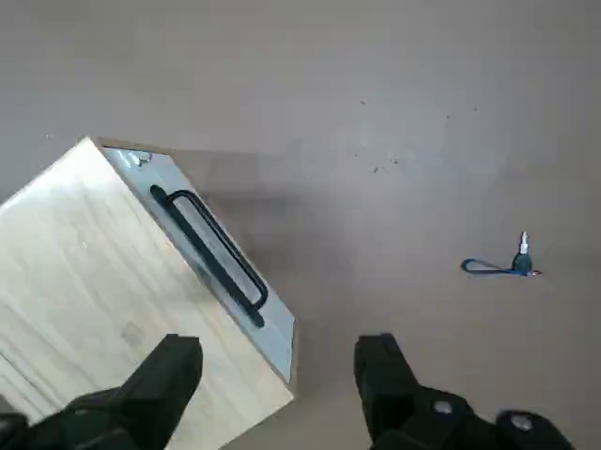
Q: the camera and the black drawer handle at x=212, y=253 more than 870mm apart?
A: No
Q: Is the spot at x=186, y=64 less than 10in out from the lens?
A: No
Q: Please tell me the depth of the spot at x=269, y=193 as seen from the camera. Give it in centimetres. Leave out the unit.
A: 56.9
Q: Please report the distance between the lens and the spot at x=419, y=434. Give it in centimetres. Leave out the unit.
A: 8.3
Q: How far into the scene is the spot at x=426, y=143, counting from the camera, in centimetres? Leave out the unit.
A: 55.1
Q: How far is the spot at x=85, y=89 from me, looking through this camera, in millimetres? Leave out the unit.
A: 550
